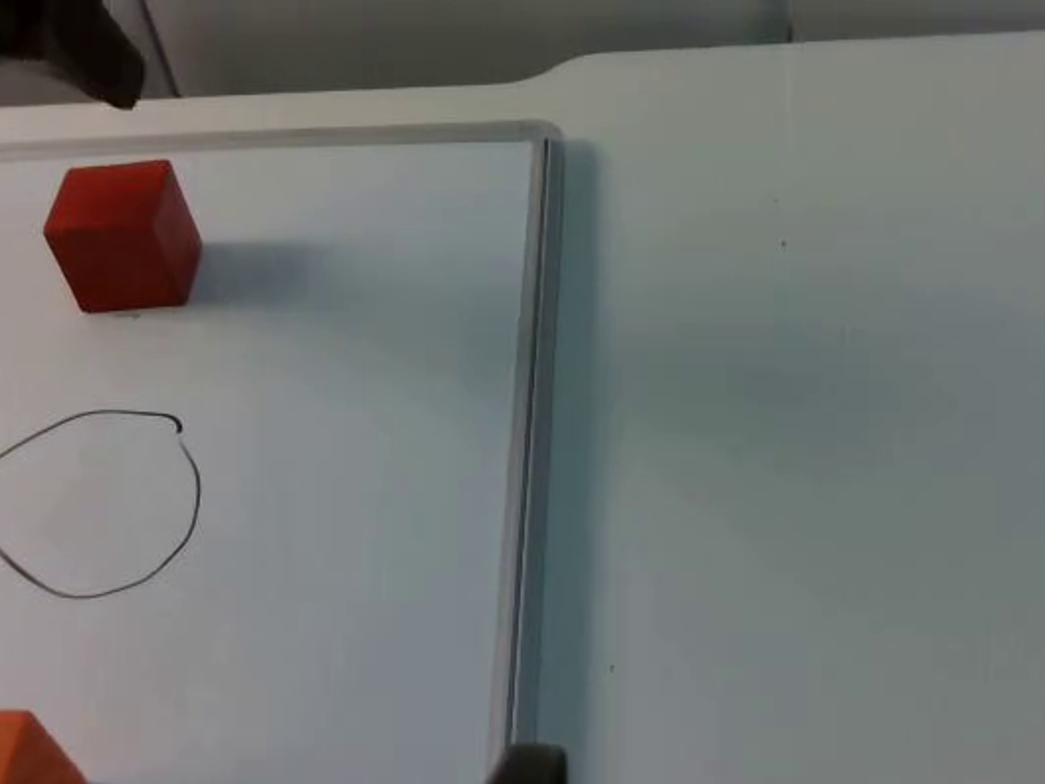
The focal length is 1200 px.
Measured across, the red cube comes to 0.068 m.
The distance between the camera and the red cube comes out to 0.549 m.
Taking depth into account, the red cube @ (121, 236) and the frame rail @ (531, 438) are 0.211 m apart.
